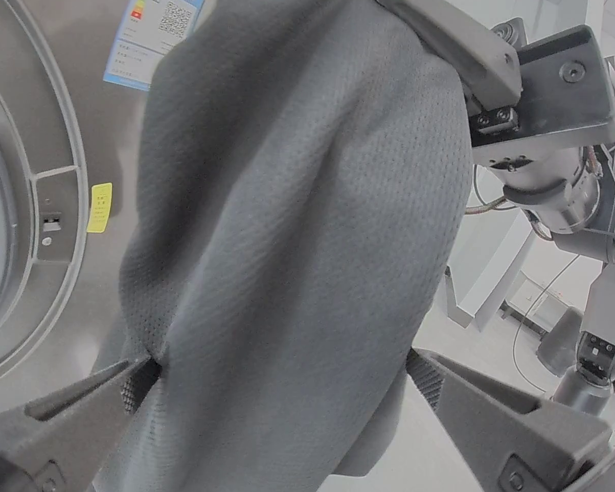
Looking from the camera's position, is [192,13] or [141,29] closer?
[141,29]

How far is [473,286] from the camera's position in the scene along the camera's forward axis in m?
1.57

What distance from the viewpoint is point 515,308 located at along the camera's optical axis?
196.5 cm

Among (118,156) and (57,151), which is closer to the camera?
(57,151)

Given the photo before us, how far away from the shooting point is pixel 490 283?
152.3 cm

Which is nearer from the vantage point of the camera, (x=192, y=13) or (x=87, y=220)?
(x=192, y=13)

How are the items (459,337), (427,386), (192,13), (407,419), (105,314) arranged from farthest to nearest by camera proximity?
(459,337) → (407,419) → (105,314) → (192,13) → (427,386)

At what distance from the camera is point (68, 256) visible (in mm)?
209

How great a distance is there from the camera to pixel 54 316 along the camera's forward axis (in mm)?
220

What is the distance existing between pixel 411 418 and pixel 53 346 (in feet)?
3.05

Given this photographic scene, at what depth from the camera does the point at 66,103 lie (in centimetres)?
13.8

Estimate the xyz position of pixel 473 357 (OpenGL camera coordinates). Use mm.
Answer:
(1009, -679, -1434)

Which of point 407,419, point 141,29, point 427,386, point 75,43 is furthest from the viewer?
point 407,419

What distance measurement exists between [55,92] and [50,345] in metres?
0.29

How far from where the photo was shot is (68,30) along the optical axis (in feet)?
0.35

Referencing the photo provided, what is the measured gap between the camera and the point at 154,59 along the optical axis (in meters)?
0.17

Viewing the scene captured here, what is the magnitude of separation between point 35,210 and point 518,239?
6.596 feet

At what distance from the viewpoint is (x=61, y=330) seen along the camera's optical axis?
0.768 feet

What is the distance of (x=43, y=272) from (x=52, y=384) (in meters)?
0.20

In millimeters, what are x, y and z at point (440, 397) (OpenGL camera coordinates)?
(46, -52, -81)

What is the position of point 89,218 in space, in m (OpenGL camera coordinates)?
(-0.212, 0.023, -0.208)

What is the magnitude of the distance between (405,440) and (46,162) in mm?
982

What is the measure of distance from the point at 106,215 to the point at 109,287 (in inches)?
4.06
